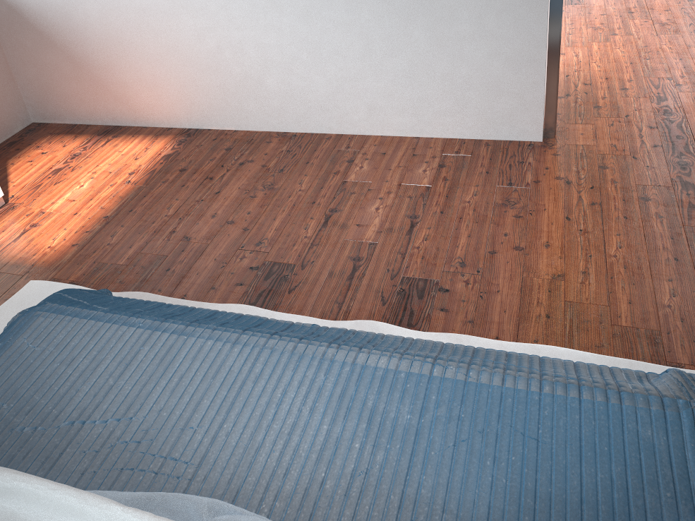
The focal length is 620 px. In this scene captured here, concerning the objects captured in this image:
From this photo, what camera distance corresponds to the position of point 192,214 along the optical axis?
8.76 feet

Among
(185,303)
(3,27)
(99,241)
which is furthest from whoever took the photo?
(3,27)

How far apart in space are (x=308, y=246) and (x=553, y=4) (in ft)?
4.66

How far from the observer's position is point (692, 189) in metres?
2.39

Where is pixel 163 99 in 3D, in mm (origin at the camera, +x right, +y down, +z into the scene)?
(-1014, -878, 3282)

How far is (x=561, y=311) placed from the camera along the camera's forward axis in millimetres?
1988

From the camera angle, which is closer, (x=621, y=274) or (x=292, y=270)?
(x=621, y=274)

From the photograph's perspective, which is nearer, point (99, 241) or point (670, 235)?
point (670, 235)

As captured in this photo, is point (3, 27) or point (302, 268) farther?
point (3, 27)

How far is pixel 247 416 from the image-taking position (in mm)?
1448

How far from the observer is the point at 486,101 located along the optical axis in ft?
9.02

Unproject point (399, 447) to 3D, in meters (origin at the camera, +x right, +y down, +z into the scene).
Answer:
(0.11, 0.38, 1.34)

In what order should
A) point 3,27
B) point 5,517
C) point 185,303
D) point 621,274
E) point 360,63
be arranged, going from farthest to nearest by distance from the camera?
1. point 3,27
2. point 360,63
3. point 185,303
4. point 621,274
5. point 5,517

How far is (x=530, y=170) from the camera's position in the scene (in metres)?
2.63

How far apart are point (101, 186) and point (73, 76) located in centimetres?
87

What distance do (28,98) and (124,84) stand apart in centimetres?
73

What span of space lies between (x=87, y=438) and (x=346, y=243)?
1182 mm

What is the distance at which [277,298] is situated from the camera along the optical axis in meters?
2.19

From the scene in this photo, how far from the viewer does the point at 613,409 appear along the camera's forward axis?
135cm

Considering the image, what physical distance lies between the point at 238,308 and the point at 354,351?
700 mm

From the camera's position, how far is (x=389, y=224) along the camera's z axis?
2443 millimetres

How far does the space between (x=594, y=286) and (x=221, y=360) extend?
1219mm

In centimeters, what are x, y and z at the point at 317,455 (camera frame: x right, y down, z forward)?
(-6, 39, 135)
